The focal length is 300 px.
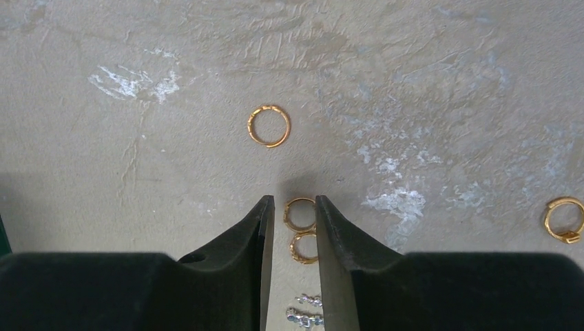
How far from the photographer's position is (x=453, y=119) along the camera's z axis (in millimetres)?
147

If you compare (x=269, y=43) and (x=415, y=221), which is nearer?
(x=269, y=43)

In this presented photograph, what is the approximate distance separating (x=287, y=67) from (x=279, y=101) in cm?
1.6

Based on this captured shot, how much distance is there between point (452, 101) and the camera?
14.4 centimetres

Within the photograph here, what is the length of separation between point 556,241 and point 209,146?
198 millimetres

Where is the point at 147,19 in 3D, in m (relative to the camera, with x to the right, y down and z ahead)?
(-0.070, -0.071, 0.139)

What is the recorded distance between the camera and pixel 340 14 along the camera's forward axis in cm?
13.5

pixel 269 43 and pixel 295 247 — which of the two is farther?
pixel 295 247

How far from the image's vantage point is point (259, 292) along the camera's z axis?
9.1cm

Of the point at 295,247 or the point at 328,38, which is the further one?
the point at 295,247

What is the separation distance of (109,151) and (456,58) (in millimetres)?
182

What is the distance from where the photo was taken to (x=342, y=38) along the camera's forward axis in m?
0.138

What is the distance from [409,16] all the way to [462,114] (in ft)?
0.175

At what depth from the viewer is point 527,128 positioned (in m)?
0.146

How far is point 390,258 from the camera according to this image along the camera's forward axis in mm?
73

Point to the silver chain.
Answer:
(304, 318)

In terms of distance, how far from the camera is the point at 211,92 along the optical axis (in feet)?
0.485

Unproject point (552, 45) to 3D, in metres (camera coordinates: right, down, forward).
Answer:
(0.116, -0.057, 0.134)
